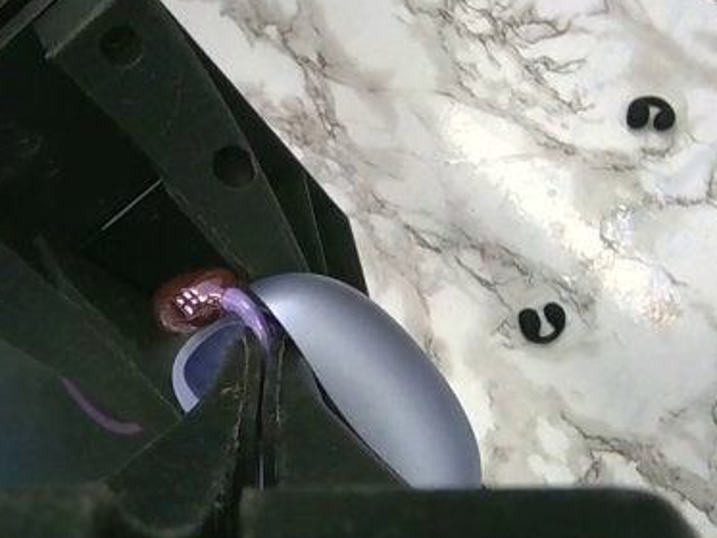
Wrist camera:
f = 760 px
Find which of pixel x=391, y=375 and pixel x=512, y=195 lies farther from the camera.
pixel x=512, y=195

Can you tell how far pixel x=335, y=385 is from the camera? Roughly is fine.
5 inches

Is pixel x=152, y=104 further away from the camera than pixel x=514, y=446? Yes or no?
no

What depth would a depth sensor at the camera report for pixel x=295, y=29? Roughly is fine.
22 inches

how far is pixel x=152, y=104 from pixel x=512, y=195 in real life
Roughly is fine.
14 inches

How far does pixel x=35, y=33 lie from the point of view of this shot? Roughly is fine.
5 inches

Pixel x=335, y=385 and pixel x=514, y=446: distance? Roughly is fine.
13 inches

